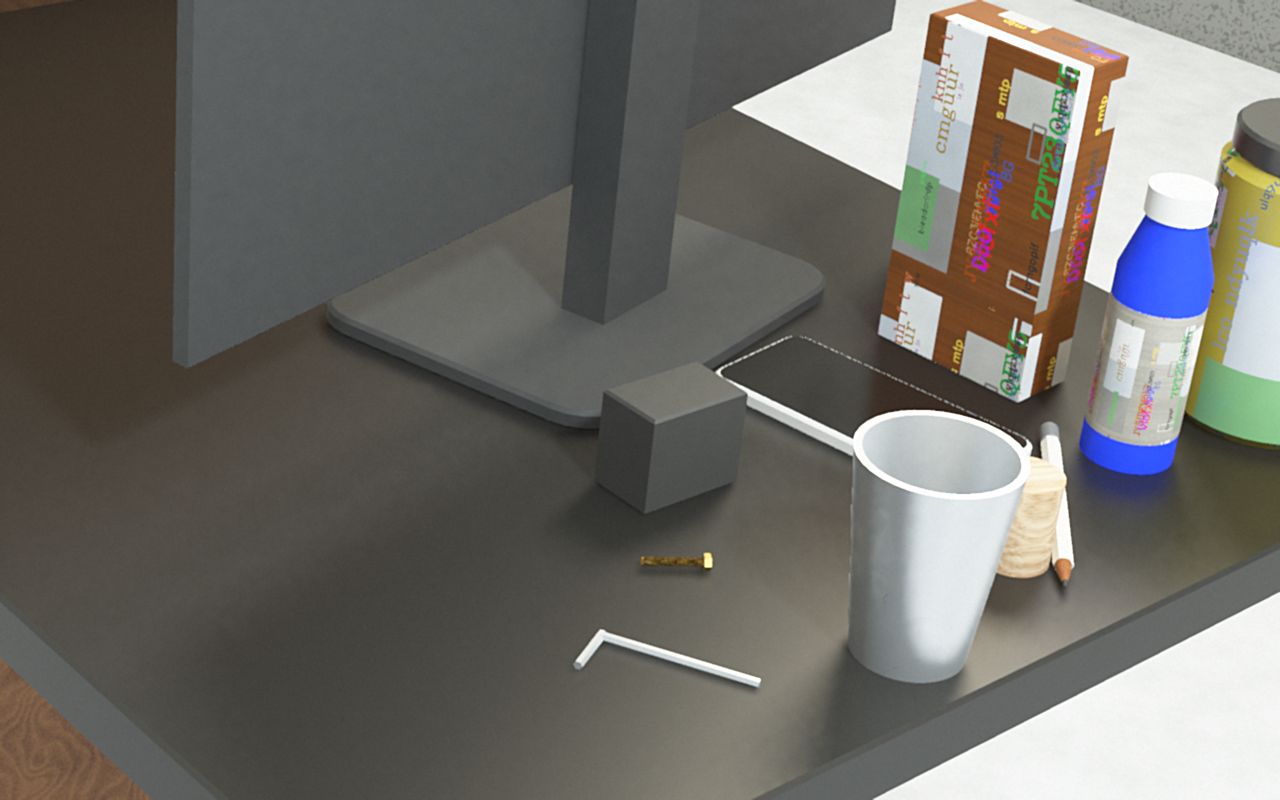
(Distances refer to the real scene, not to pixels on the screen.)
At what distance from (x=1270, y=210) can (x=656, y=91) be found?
0.283 meters

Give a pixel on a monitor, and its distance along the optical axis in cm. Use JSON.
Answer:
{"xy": [467, 141], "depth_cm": 110.0}

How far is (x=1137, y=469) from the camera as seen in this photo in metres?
1.145

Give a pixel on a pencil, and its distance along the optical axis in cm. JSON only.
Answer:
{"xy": [1062, 529], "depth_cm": 107.9}

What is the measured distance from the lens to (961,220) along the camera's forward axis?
1.189 metres

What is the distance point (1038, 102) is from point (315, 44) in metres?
0.342

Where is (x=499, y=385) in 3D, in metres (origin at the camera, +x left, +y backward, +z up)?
(0.064, -1.142, 0.007)

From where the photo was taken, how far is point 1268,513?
112.6cm

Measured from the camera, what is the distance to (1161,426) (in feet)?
3.728

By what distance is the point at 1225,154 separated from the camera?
45.46 inches

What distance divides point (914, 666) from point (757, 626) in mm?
67

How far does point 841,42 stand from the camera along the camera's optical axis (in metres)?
1.375

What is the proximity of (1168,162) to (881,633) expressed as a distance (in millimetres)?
2511

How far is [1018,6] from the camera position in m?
3.886

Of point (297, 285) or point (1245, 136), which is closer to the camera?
point (297, 285)

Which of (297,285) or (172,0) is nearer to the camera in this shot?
(297,285)

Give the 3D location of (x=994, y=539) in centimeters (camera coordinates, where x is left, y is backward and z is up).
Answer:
(-13.3, -94.9, -5.2)

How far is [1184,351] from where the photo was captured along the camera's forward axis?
1120mm

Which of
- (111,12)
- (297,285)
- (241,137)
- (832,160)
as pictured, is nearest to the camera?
(241,137)
